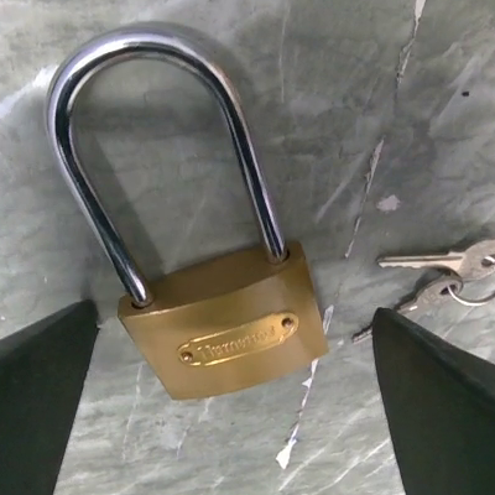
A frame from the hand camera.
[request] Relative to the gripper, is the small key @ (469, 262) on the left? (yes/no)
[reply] No
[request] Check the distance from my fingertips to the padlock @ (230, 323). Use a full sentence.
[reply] Right now, the padlock @ (230, 323) is 0.6 cm from the gripper tips.
